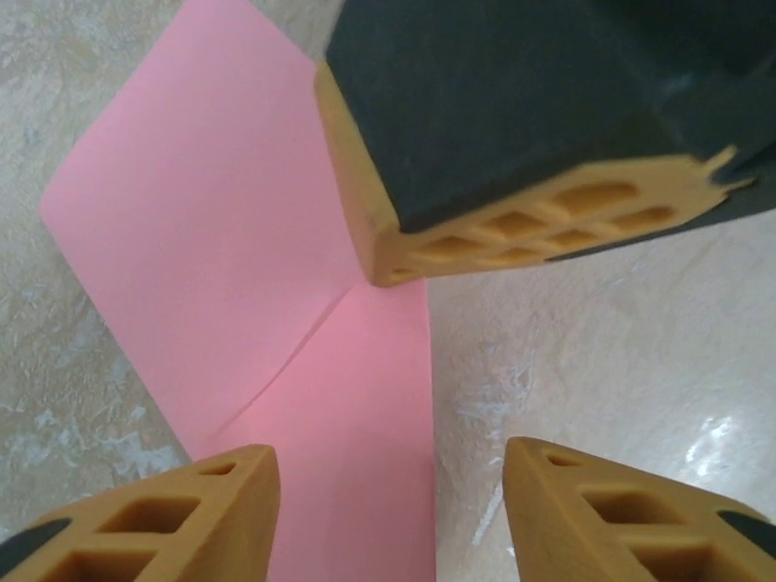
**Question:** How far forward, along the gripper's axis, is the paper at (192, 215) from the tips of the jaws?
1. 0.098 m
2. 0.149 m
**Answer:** 1

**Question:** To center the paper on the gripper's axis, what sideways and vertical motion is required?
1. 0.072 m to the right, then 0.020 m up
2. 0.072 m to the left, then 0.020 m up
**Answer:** 2

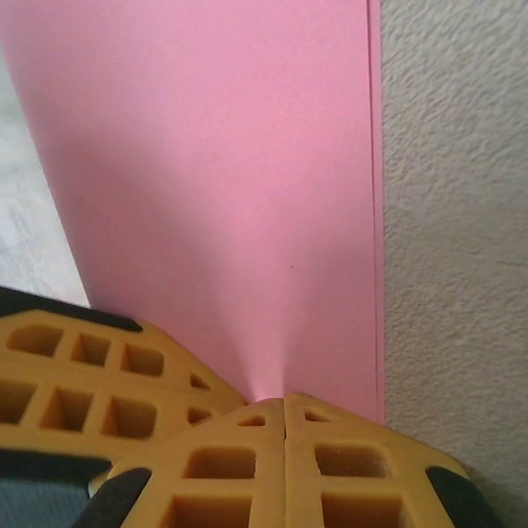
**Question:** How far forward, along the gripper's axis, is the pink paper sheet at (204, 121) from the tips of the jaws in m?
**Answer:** 0.011 m.

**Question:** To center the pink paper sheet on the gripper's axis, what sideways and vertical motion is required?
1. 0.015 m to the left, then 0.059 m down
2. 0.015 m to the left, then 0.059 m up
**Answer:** 2

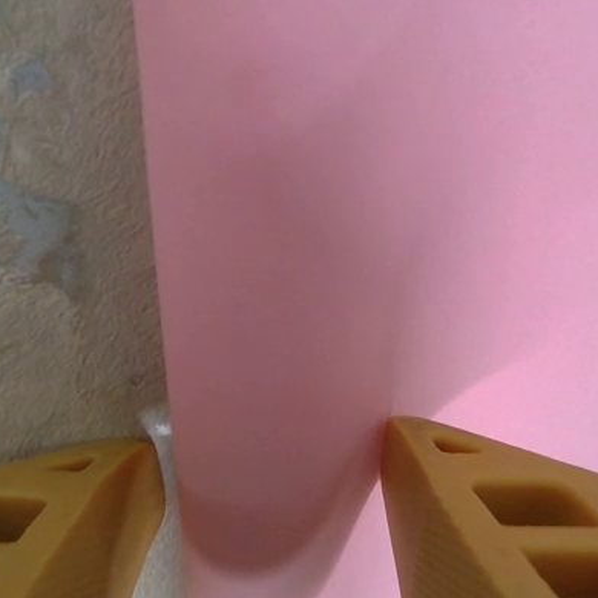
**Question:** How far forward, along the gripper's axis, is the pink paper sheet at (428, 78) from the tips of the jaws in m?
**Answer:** 0.007 m.

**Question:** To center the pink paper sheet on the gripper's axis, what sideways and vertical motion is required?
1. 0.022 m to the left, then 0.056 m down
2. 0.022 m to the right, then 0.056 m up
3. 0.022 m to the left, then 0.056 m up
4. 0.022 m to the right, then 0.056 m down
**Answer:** 2

